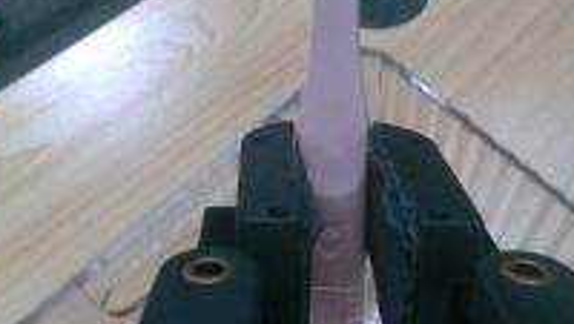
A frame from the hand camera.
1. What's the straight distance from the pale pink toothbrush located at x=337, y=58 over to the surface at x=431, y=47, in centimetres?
Roughly 21.1 cm
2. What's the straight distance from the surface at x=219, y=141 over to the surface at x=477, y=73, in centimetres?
Roughly 12.0 cm
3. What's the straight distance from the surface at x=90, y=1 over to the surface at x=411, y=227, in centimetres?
Roughly 127.0 cm
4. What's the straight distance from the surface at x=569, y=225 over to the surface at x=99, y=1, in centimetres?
Roughly 123.6 cm
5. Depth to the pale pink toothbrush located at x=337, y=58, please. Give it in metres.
Roughly 0.094 m
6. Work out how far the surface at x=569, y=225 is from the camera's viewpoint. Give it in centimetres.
Roughly 12.7 cm
